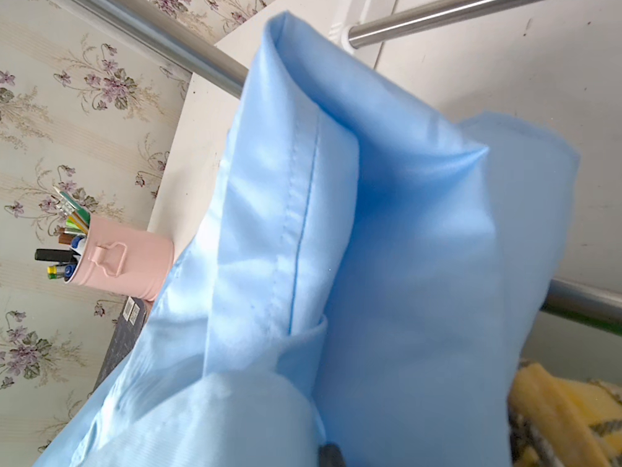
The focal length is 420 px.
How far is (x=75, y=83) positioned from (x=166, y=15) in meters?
0.547

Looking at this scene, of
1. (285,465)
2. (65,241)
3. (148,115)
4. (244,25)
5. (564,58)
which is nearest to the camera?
(285,465)

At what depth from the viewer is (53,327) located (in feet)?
2.281

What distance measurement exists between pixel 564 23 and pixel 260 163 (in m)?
0.242

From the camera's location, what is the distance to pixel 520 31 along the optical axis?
271mm

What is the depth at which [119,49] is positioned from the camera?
75.8 centimetres

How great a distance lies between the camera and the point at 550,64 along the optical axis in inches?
9.80

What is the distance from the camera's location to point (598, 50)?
9.05 inches

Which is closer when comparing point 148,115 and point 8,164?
point 8,164

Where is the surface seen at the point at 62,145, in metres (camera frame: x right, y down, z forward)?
(-0.421, -0.140, 0.703)

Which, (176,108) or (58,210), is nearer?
(58,210)

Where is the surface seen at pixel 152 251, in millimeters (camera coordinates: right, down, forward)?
(-220, 23, 578)

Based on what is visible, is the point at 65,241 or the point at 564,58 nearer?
the point at 564,58

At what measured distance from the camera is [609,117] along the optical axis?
216 millimetres

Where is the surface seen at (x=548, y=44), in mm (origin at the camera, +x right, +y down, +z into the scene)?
(145, -107, 254)

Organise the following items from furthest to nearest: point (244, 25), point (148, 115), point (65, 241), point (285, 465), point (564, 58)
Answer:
point (148, 115), point (244, 25), point (65, 241), point (564, 58), point (285, 465)

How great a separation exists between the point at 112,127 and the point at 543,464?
31.68 inches

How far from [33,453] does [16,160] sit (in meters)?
0.443

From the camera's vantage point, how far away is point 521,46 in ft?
0.876

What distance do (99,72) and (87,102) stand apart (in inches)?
2.20

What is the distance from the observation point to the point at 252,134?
0.346 feet

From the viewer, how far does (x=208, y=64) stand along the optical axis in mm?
295
